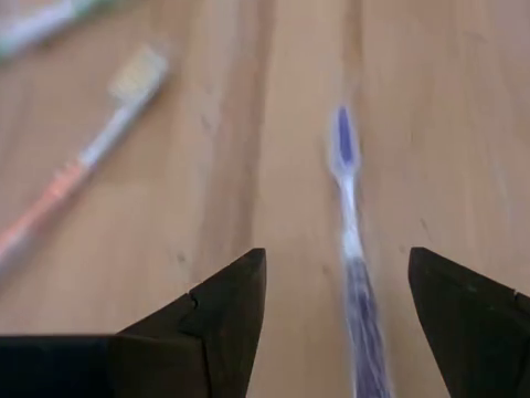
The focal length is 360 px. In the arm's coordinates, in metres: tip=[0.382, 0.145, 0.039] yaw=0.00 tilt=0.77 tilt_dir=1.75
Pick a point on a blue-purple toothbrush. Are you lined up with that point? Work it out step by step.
Blue-purple toothbrush: pixel (347, 210)
Going straight down, the gripper lands at: (344, 284)
Offset right in the picture ≈ 0.003 m
Offset up in the picture ≈ 0.031 m
Picture right, in the arm's axes = (cos(yaw), sin(yaw)) = (cos(0.00), sin(0.00)) = (1.000, 0.000)
Picture up, in the arm's axes = (-sin(yaw), cos(yaw)) = (0.000, 1.000)
Move = offset right × picture right + offset up × picture up = 0.003 × (1.000, 0.000) + 0.031 × (0.000, 1.000) = (0.003, 0.031) m
Target = tip + move = (0.382, 0.145) + (0.003, 0.031) = (0.385, 0.176) m
Length of the move = √(0.003² + 0.031²) = 0.031 m
Lined up (within 0.02 m)? 0.031 ≥ 0.02, so no
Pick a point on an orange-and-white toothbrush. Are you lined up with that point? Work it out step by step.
Orange-and-white toothbrush: pixel (52, 192)
Going straight down, the gripper lands at: (344, 284)
Offset right in the picture ≈ -0.143 m
Offset up in the picture ≈ 0.045 m
Picture right, in the arm's axes = (cos(yaw), sin(yaw)) = (cos(0.00), sin(0.00)) = (1.000, 0.000)
Picture up, in the arm's axes = (-sin(yaw), cos(yaw)) = (0.000, 1.000)
Move = offset right × picture right + offset up × picture up = -0.143 × (1.000, 0.000) + 0.045 × (0.000, 1.000) = (-0.143, 0.045) m
Target = tip + move = (0.382, 0.145) + (-0.143, 0.045) = (0.239, 0.190) m
Length of the move = √((-0.143)² + 0.045²) = 0.150 m
Lined up (within 0.02 m)? 0.150 ≥ 0.02, so no
